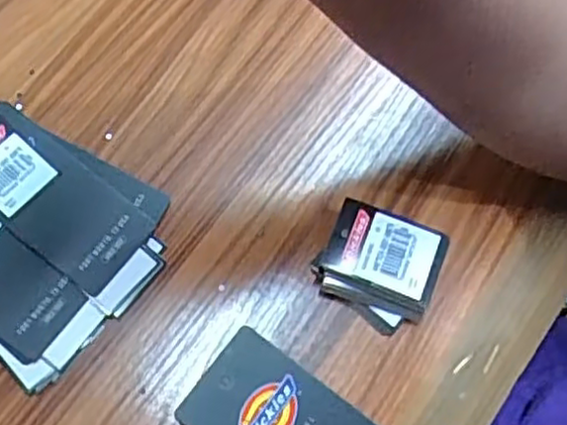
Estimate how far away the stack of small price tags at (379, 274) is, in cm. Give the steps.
Edge pixels: (314, 257), (429, 303)
Physical size ≈ 6.0 cm
Size in pixels = √((429 − 314)² + (303 − 257)²) = 124 px
Focal length ≈ 710 px
Distance from the camera = focal length × physical size / size in pixels = 710 × 6.0 / 124 = 34.4 cm
